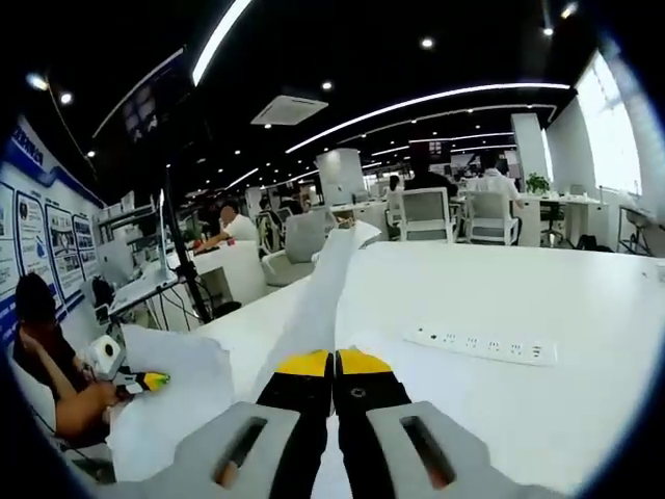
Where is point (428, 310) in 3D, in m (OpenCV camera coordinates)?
(0.205, 0.124, 0.427)

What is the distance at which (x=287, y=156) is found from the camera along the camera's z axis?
17.179 ft

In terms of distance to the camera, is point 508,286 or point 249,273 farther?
point 249,273

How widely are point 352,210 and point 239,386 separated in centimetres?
368.0

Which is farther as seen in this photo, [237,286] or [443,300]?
[237,286]

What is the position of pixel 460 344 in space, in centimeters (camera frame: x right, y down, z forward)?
(21.6, 15.6, 30.1)

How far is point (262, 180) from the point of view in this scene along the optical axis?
525.2cm

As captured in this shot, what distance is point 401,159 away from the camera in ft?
18.07

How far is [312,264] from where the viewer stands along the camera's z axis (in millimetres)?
2179

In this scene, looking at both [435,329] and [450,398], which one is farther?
[435,329]

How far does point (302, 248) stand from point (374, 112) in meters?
3.35

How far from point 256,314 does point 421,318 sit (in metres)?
0.42

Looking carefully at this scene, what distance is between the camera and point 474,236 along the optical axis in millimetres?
1942

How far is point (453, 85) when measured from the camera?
2500mm

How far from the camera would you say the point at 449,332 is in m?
0.34

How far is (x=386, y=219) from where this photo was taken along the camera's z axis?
3.86m

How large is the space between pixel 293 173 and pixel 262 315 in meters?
5.41
